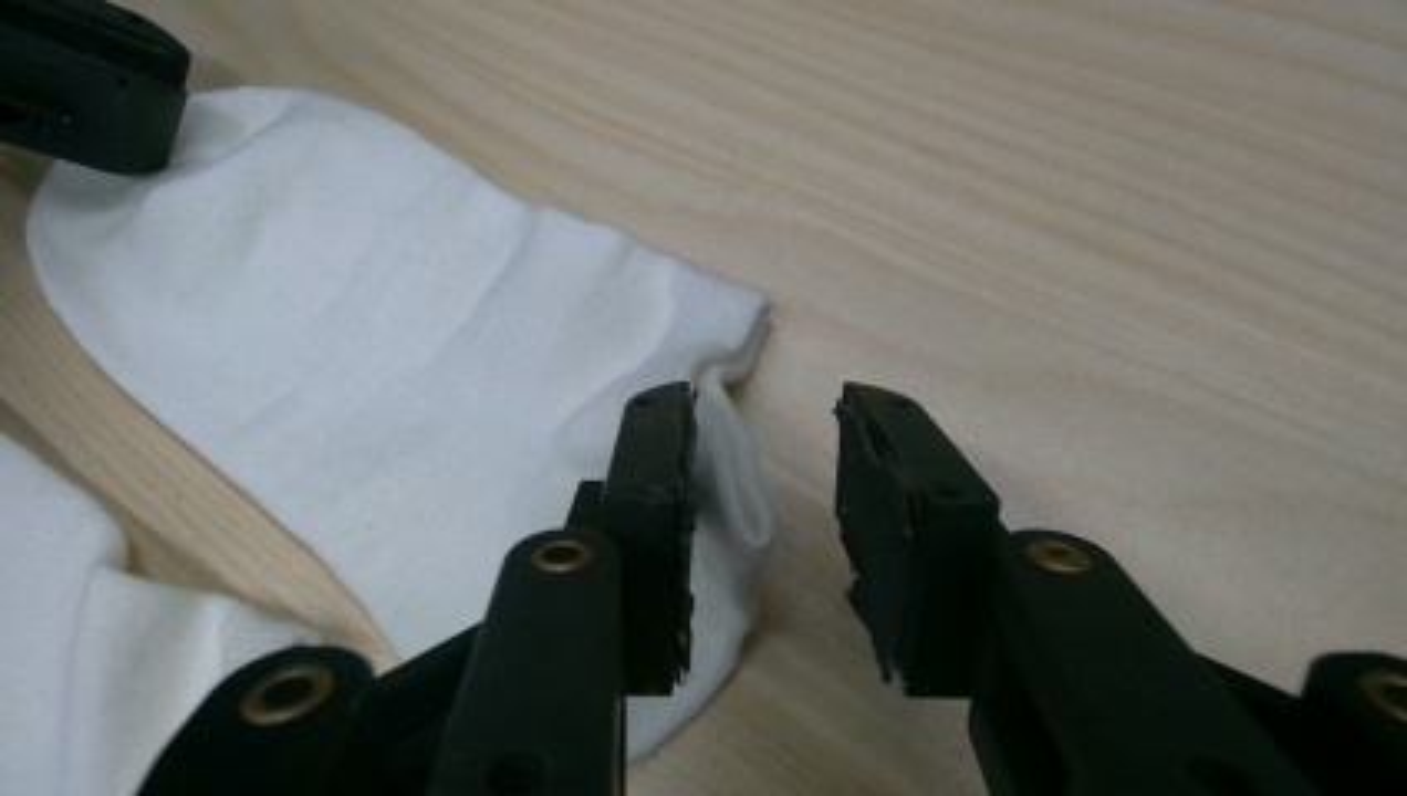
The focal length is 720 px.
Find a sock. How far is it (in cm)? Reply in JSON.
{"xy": [389, 333], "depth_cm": 14.8}
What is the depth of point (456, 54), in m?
0.182
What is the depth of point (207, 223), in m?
0.158
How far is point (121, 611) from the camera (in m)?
0.119
